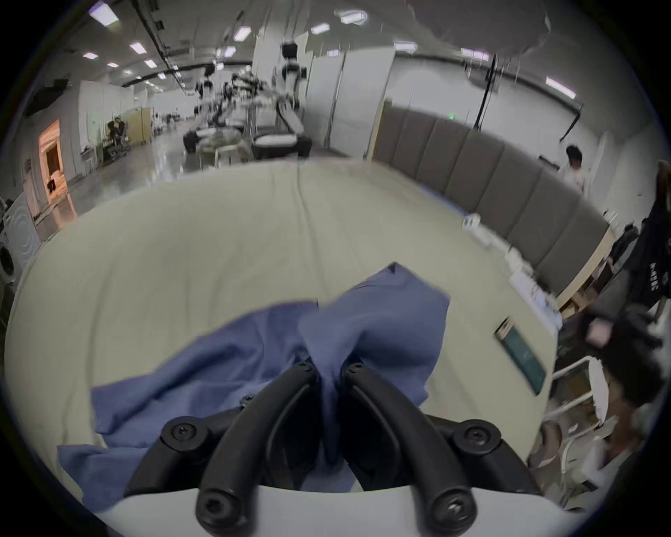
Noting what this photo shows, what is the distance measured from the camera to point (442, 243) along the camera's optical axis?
1.424 feet

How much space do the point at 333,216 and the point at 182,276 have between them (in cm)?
31.9

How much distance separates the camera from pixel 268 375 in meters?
0.147

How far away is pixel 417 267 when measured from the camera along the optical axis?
34.9 centimetres

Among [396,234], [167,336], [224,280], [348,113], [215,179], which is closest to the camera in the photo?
[167,336]

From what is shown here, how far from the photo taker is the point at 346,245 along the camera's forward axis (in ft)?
1.185

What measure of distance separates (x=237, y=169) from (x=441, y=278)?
72.5 cm

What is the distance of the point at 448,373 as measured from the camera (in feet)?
0.686

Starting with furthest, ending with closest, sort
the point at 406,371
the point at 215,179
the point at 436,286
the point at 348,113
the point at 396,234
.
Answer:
the point at 348,113, the point at 215,179, the point at 396,234, the point at 436,286, the point at 406,371

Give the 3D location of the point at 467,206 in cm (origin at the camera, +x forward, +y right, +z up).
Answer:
(64.6, 51.5, 24.6)

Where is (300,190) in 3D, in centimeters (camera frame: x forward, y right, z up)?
(51.2, -9.6, 21.6)

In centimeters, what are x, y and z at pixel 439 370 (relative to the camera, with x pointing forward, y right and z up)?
(21.1, 13.3, -13.0)

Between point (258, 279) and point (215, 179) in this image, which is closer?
point (258, 279)

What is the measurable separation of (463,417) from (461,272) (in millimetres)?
290

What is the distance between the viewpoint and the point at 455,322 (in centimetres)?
27.0

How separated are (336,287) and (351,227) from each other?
17.2cm

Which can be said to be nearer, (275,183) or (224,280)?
(224,280)

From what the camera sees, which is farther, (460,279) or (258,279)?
(460,279)

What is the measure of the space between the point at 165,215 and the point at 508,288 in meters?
0.845

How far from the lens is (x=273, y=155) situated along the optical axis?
1.917 m

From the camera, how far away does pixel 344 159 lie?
0.855 meters

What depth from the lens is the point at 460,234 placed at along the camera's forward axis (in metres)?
0.493

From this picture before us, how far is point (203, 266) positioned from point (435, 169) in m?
0.877
